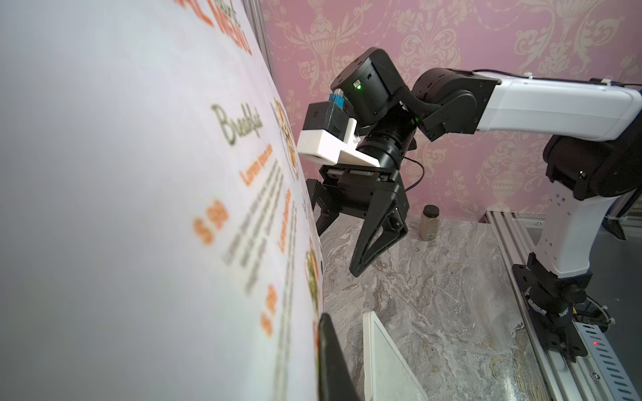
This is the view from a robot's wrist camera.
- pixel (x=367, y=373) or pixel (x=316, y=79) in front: Pixel (x=367, y=373).
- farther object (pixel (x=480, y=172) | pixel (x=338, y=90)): Pixel (x=480, y=172).
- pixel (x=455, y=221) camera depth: 0.774 m.
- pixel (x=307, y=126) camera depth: 0.202 m.
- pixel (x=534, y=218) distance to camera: 0.730 m.
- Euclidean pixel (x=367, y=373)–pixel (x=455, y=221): 0.686 m.
